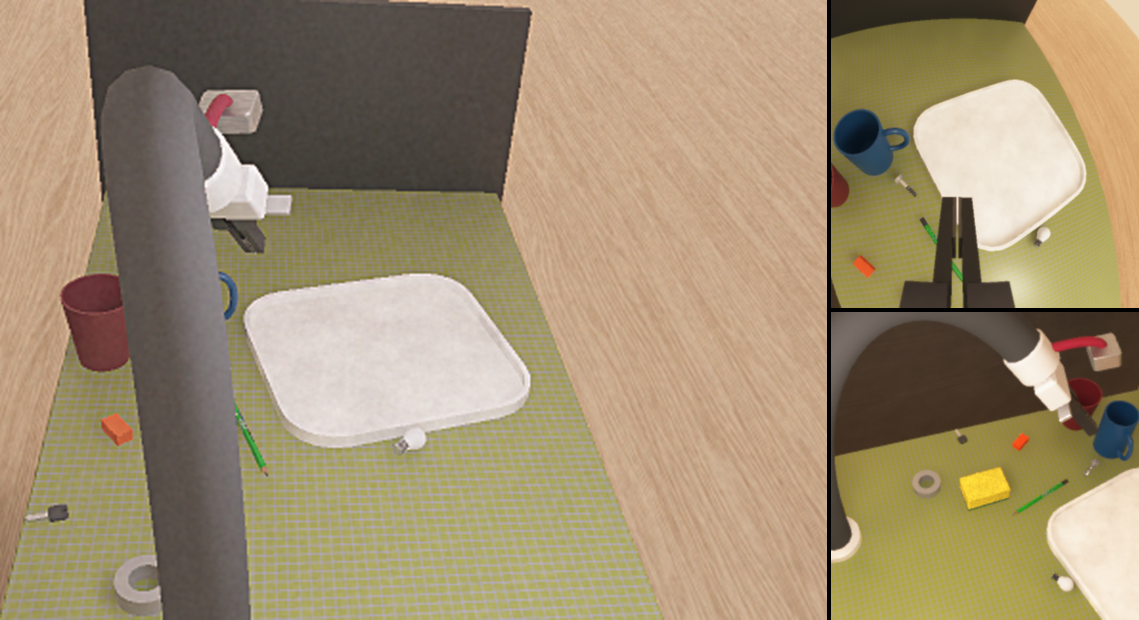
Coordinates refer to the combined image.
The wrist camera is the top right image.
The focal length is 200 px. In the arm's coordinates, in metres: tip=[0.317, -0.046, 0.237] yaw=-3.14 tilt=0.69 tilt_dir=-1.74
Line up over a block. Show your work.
Block: pixel (863, 266)
Spot straight below the gripper: (939, 216)
Gap right in the picture ≈ -0.129 m
Gap up in the picture ≈ -0.093 m
Picture right, in the arm's axes = (cos(yaw), sin(yaw)) = (cos(-3.14), sin(-3.14)) = (-1.000, -0.002)
Picture up, in the arm's axes = (-sin(yaw), cos(yaw)) = (0.002, -1.000)
Move = gap right × picture right + gap up × picture up = -0.129 × (-1.000, -0.002) + (-0.093) × (0.002, -1.000) = (0.129, 0.093) m
New position = tip + move = (0.317, -0.046) + (0.129, 0.093) = (0.446, 0.047) m
Length of the move = √(0.129² + 0.093²) = 0.159 m
Lined up to begin with (within 0.02 m)? 0.159 ≥ 0.02, so no
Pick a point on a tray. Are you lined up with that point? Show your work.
Tray: pixel (1001, 158)
Spot straight below the gripper: (939, 216)
Gap right in the picture ≈ 0.115 m
Gap up in the picture ≈ 0.111 m
Picture right, in the arm's axes = (cos(yaw), sin(yaw)) = (cos(-3.14), sin(-3.14)) = (-1.000, -0.002)
Picture up, in the arm's axes = (-sin(yaw), cos(yaw)) = (0.002, -1.000)
Move = gap right × picture right + gap up × picture up = 0.115 × (-1.000, -0.002) + 0.111 × (0.002, -1.000) = (-0.115, -0.111) m
New position = tip + move = (0.317, -0.046) + (-0.115, -0.111) = (0.202, -0.157) m
Length of the move = √((-0.115)² + (-0.111)²) = 0.160 m
Lined up (within 0.02 m)? 0.160 ≥ 0.02, so no
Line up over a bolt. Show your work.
Bolt: pixel (905, 185)
Spot straight below the gripper: (939, 216)
Gap right in the picture ≈ -0.061 m
Gap up in the picture ≈ 0.049 m
Picture right, in the arm's axes = (cos(yaw), sin(yaw)) = (cos(-3.14), sin(-3.14)) = (-1.000, -0.002)
Picture up, in the arm's axes = (-sin(yaw), cos(yaw)) = (0.002, -1.000)
Move = gap right × picture right + gap up × picture up = -0.061 × (-1.000, -0.002) + 0.049 × (0.002, -1.000) = (0.061, -0.049) m
New position = tip + move = (0.317, -0.046) + (0.061, -0.049) = (0.378, -0.095) m
Length of the move = √(0.061² + (-0.049)²) = 0.078 m
Lined up to begin with (within 0.02 m)? 0.078 ≥ 0.02, so no
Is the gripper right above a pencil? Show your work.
Pencil: pixel (934, 239)
Spot straight below the gripper: (939, 216)
Gap right in the picture ≈ -0.009 m
Gap up in the picture ≈ -0.040 m
Picture right, in the arm's axes = (cos(yaw), sin(yaw)) = (cos(-3.14), sin(-3.14)) = (-1.000, -0.002)
Picture up, in the arm's axes = (-sin(yaw), cos(yaw)) = (0.002, -1.000)
Move = gap right × picture right + gap up × picture up = -0.009 × (-1.000, -0.002) + (-0.040) × (0.002, -1.000) = (0.009, 0.040) m
New position = tip + move = (0.317, -0.046) + (0.009, 0.040) = (0.326, -0.006) m
Length of the move = √(0.009² + 0.040²) = 0.041 m
Lined up (within 0.02 m)? 0.041 ≥ 0.02, so no
